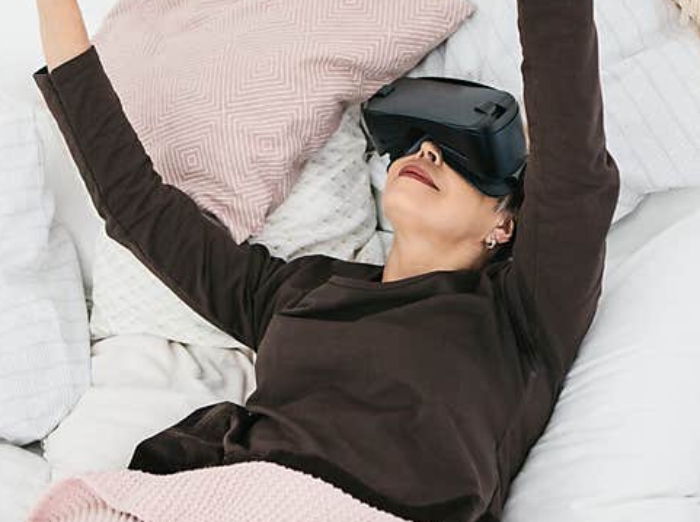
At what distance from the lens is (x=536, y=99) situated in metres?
1.03

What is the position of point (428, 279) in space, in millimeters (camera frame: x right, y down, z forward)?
(71, 17, 1170)

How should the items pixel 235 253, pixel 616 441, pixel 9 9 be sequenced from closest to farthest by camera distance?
pixel 616 441
pixel 235 253
pixel 9 9

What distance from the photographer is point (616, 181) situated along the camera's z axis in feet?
3.53

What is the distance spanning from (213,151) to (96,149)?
15 cm

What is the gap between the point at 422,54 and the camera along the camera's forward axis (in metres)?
1.43

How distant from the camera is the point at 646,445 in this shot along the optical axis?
109 cm

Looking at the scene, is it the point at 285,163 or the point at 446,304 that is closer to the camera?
the point at 446,304

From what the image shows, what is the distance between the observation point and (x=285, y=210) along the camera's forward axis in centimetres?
144

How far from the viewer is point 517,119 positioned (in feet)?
3.91

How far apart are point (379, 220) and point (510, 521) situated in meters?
0.47

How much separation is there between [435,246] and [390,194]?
0.22 ft

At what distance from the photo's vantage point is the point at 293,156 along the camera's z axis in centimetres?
141

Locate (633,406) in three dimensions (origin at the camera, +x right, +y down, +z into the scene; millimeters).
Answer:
(244, 125, 1107)

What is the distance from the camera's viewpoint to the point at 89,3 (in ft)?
5.79

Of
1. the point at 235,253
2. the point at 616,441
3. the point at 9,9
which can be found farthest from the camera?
the point at 9,9

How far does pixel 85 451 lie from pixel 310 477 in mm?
354

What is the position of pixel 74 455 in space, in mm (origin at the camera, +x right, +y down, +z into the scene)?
(-268, 190, 1279)

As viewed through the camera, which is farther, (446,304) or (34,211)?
(34,211)

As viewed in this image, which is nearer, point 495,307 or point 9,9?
point 495,307

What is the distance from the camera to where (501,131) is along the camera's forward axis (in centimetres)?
117

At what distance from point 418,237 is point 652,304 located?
22 cm

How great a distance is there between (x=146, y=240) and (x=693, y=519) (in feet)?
1.95
